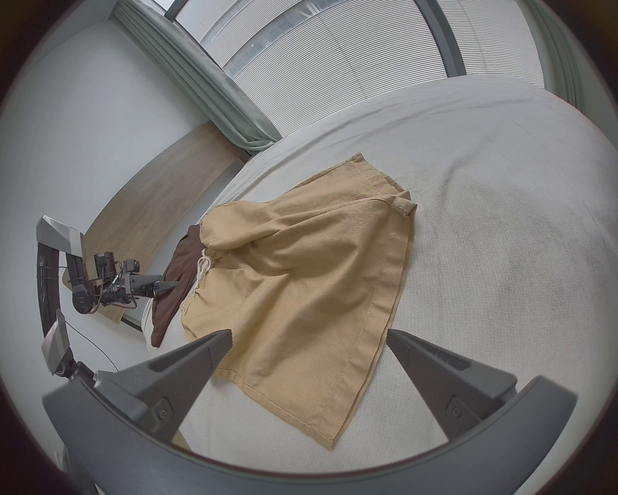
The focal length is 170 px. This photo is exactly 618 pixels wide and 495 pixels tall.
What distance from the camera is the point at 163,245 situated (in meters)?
0.755

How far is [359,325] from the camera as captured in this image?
5.50 inches

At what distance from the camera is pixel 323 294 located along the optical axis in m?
0.152

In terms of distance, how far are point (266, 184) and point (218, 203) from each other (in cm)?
44.2

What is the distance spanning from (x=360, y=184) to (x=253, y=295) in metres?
0.218

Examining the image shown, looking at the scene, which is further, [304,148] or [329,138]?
[304,148]

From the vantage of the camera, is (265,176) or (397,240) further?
(265,176)

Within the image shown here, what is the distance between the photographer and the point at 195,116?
3.005 ft

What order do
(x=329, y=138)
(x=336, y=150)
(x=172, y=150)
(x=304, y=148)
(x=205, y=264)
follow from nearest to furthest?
(x=205, y=264)
(x=336, y=150)
(x=329, y=138)
(x=304, y=148)
(x=172, y=150)

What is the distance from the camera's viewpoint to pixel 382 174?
234mm

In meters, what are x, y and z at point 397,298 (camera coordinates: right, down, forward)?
(0.079, 0.045, 0.135)

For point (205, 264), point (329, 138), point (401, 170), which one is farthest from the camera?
point (329, 138)

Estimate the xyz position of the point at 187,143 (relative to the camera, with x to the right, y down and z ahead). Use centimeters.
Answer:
(-82.7, -70.8, 86.0)

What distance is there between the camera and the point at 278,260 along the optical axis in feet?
0.734

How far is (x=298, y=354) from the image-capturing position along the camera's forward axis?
0.496ft

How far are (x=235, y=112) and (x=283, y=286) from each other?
53.32 inches

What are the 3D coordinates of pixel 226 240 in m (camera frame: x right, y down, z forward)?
(-0.149, -0.013, 0.280)

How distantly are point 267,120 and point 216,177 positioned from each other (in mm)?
569

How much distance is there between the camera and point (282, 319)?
0.613 ft

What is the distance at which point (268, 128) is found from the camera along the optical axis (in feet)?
3.550

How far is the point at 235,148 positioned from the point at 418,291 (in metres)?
1.493

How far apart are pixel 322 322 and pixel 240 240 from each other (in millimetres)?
180
